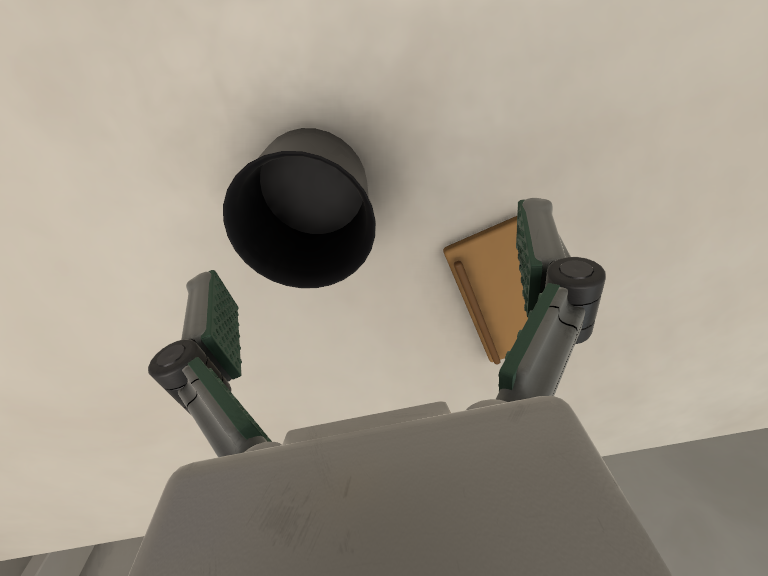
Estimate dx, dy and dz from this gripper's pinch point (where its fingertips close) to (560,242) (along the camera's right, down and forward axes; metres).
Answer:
(0.070, -0.001, -0.040)

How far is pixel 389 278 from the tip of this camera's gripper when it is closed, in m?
0.18

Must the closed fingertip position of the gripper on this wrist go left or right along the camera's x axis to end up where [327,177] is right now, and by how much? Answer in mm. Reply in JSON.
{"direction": "left", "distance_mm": 39}

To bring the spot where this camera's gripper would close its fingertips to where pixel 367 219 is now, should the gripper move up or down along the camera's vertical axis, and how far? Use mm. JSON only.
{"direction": "up", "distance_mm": 31}

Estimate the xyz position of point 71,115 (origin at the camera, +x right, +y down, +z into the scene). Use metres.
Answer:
(-0.223, -0.123, 0.237)

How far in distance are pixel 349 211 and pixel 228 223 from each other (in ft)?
0.36

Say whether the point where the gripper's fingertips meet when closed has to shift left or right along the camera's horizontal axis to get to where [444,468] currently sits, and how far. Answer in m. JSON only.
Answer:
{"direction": "right", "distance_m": 0.017}

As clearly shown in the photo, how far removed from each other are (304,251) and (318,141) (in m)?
0.09

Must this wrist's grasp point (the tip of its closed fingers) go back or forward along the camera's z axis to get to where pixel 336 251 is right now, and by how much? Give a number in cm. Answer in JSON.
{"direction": "forward", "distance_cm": 11.0}

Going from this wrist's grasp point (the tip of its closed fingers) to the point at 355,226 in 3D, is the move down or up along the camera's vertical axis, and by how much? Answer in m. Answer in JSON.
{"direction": "up", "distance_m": 0.036}

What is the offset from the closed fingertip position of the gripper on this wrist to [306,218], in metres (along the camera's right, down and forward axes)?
(-0.060, -0.046, 0.134)

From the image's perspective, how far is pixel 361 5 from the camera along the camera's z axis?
213 mm

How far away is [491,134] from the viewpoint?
0.870ft

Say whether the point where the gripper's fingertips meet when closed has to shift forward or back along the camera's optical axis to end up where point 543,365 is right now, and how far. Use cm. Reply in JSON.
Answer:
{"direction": "back", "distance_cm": 7.1}

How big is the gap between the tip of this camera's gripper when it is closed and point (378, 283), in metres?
0.19

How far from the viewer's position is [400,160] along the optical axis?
0.27m

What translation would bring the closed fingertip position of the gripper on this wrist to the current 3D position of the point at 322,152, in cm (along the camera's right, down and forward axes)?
(-3.1, -6.9, 4.9)

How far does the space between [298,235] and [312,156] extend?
0.11 metres

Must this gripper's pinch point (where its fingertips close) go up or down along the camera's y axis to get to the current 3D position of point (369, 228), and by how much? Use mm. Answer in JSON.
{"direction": "up", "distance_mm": 25}

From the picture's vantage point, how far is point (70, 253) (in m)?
0.30
